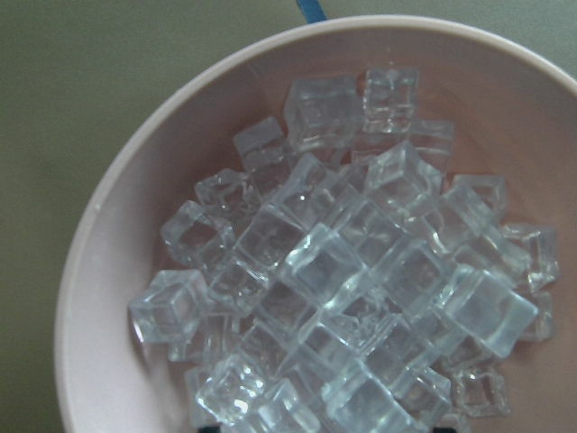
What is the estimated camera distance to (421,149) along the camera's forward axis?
0.17m

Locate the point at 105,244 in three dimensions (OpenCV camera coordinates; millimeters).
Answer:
(-57, 9, 130)

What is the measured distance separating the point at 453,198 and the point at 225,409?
122mm

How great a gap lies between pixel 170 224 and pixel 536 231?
0.15 meters

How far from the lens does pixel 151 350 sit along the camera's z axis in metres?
0.17

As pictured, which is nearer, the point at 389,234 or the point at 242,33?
the point at 389,234

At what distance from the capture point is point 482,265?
168 mm

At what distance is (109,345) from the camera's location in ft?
0.47

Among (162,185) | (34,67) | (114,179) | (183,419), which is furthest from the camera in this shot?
(34,67)

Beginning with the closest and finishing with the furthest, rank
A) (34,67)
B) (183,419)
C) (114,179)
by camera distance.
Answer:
1. (114,179)
2. (183,419)
3. (34,67)

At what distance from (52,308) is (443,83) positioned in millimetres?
212

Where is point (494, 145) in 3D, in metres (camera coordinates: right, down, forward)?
(0.084, -0.028, 0.171)

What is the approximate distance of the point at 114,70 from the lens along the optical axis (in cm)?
21.2

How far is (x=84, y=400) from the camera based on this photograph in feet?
0.42

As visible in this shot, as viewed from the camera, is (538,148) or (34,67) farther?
(34,67)

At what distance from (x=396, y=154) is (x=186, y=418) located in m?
0.14

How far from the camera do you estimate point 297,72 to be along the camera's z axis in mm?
142

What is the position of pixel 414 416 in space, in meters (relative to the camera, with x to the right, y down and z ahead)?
(0.054, 0.087, 0.179)

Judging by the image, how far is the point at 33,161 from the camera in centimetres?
21.1

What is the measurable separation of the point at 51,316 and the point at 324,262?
152 millimetres

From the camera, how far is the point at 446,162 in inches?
6.78

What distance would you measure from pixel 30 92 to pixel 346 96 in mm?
162

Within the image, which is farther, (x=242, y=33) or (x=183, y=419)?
(x=242, y=33)
